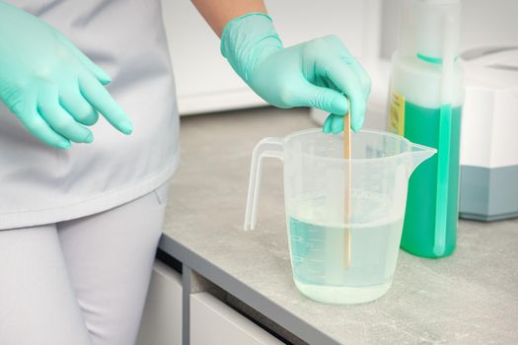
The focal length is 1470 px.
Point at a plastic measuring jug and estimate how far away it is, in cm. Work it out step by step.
Position in the image: (324, 201)
Endpoints: (335, 136), (347, 302)
Size in the image = sqrt((347 - 335)^2 + (302 - 136)^2) = 166 px
Real size: about 15.2 cm
Depth = focal length * real size / size in the image = 1470 * 15.2 / 166 = 134.6 cm
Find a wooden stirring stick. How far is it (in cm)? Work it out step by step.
Position in the image: (347, 186)
Endpoints: (347, 267), (349, 103)
Size in the image = sqrt((349 - 347)^2 + (267 - 103)^2) = 164 px
Real size: about 14.7 cm
Depth = focal length * real size / size in the image = 1470 * 14.7 / 164 = 131.8 cm
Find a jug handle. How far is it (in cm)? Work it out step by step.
Position in the image: (257, 173)
Endpoints: (245, 230), (270, 138)
Size in the image = sqrt((270 - 245)^2 + (230 - 138)^2) = 95 px
Real size: about 8.9 cm
Depth = focal length * real size / size in the image = 1470 * 8.9 / 95 = 137.7 cm
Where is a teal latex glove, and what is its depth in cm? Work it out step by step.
Position in the image: (296, 70)
Endpoints: (223, 34), (365, 103)
Size in the image = sqrt((365 - 223)^2 + (103 - 34)^2) = 158 px
Real size: about 14.7 cm
Depth = focal length * real size / size in the image = 1470 * 14.7 / 158 = 136.8 cm
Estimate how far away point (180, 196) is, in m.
1.687
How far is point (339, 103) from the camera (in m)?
1.324
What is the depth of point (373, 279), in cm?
136.3
